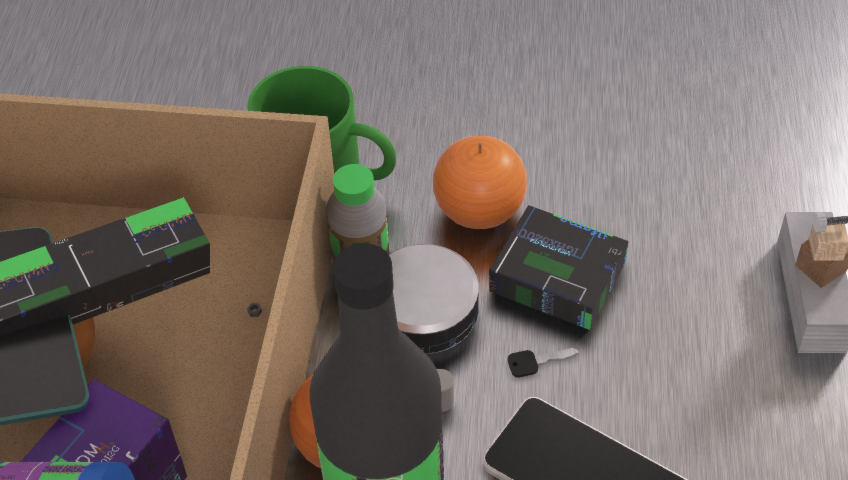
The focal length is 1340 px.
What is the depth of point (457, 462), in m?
0.949
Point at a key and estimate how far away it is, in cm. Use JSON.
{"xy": [532, 361], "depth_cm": 99.8}
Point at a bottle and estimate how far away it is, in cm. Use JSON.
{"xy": [375, 383], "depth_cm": 72.6}
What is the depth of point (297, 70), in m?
1.085
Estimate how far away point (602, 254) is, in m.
1.029
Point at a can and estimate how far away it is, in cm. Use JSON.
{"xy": [434, 296], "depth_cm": 99.9}
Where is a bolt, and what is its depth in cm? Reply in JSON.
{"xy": [824, 222], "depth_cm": 95.4}
